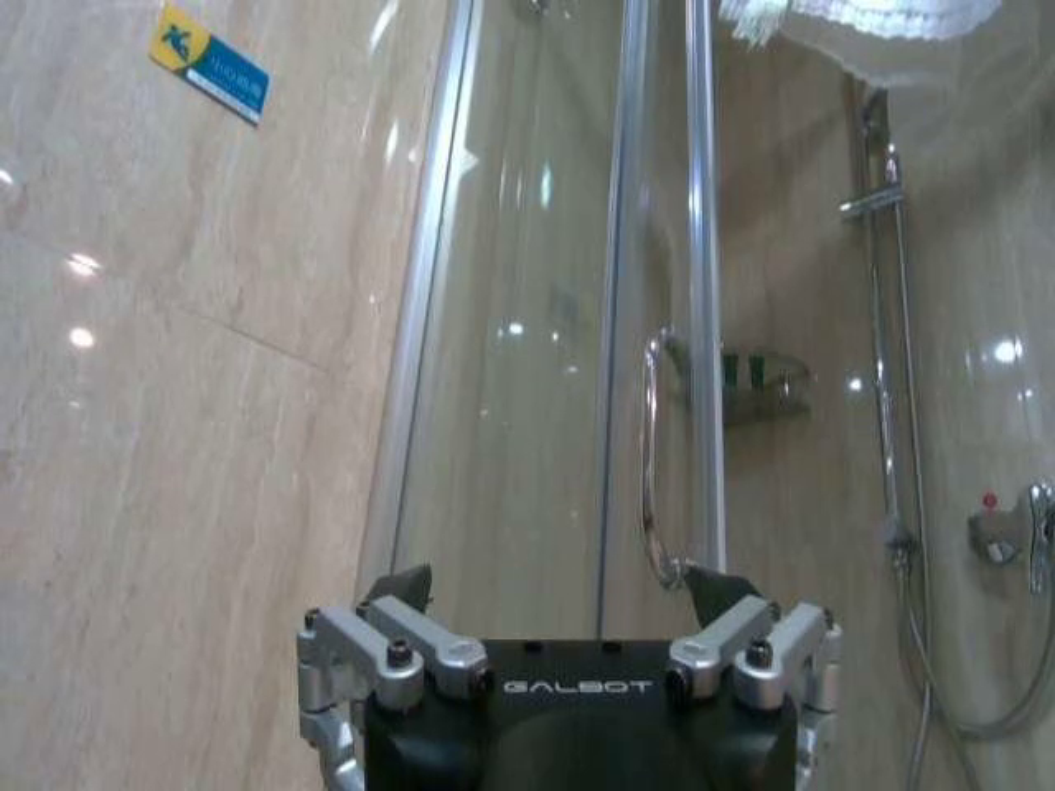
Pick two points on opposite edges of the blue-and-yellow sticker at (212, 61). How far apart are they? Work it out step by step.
True size ≈ 6.2 cm
Edge pixels: (196, 86), (225, 43)
Apparent size = √((225 − 196)² + (86 − 43)²) = 52 px
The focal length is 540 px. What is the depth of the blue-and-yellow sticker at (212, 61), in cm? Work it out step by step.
Distance from the camera = focal length × true size ÷ apparent size = 540 × 6.2 ÷ 52 = 64.4 cm
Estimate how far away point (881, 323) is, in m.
1.119
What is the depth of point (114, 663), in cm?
53.8
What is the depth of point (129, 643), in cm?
54.8
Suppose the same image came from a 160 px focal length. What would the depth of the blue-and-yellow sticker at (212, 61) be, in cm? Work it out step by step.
Distance from the camera = focal length × true size ÷ apparent size = 160 × 6.2 ÷ 52 = 19.1 cm
